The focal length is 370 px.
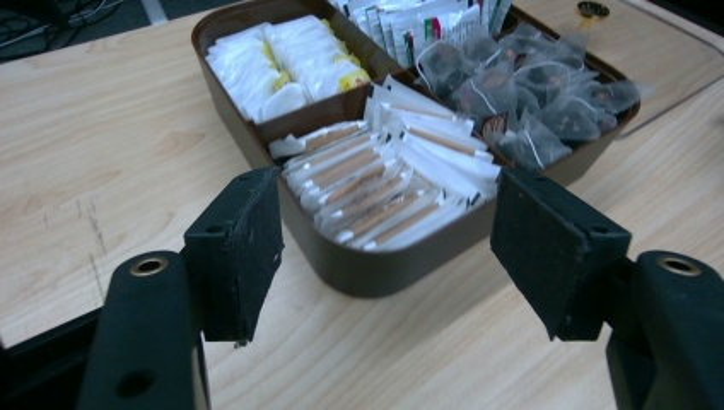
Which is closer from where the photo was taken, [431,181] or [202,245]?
[202,245]

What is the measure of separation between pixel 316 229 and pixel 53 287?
6.89 inches

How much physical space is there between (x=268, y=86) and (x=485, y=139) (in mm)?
165

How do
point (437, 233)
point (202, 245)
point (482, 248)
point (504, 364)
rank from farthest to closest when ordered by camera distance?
point (482, 248) → point (504, 364) → point (437, 233) → point (202, 245)

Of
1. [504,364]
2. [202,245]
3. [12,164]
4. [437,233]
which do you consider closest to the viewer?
[202,245]

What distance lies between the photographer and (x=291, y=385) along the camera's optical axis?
20.0 cm

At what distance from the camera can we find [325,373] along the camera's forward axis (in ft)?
0.668

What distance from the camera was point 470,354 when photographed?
0.212 meters

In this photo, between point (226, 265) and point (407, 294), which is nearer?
point (226, 265)

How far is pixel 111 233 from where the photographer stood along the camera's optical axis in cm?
24.8

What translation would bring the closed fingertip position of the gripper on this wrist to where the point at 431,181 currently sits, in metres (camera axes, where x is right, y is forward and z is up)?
(0.036, 0.111, 0.009)

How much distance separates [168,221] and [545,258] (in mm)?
244

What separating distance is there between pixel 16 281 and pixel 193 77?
0.209 metres

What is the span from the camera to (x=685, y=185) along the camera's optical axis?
0.960ft

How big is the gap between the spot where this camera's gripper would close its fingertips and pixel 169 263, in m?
0.058

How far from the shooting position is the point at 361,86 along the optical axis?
26.2 cm

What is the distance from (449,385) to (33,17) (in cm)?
194.1

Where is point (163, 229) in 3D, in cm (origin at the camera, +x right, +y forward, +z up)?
(-13.5, 25.1, -1.7)

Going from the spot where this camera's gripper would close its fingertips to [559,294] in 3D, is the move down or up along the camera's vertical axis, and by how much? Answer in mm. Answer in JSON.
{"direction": "down", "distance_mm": 24}

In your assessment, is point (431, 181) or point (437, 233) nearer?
point (437, 233)

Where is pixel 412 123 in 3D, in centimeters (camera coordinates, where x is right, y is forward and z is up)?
(3.2, 24.0, 5.3)

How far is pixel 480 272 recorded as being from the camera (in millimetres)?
241

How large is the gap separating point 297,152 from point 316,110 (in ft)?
0.135

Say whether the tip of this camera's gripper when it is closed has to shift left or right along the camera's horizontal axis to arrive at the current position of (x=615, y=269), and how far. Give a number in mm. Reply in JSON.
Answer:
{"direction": "right", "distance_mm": 46}

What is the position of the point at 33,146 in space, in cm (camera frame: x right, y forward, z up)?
(-25.7, 28.8, 4.6)

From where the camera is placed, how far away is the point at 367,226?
197mm

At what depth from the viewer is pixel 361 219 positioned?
20.1 centimetres
